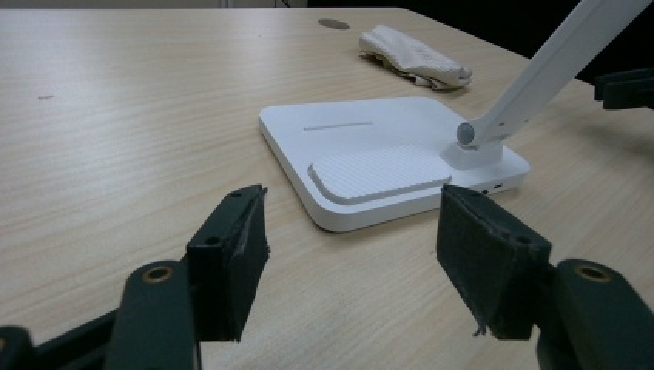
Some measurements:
how far is the point at column 45, row 262 from the point at column 431, row 74 in real life
No need to be exact. Spell it out.
three hundred thirty-nine millimetres
If you stretched a string from the point at column 241, row 309 straight to the point at column 520, row 299, how long would it be? No need to be exact. Spell it out.
sixty-one millimetres
What's the range from the camera to the point at column 449, row 178? No need to be exact. Spell it out.
two hundred three millimetres
How far off is the point at column 45, row 262 from whoever took this picture? No need to be exact. Spell it out.
one hundred forty millimetres
